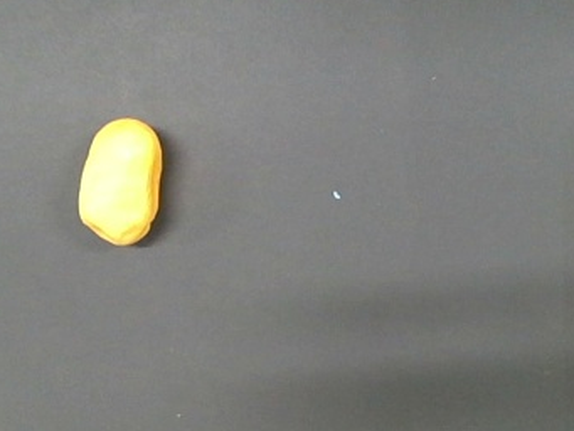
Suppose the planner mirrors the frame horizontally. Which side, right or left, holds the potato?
Right.
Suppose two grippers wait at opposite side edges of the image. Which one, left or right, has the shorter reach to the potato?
Left.
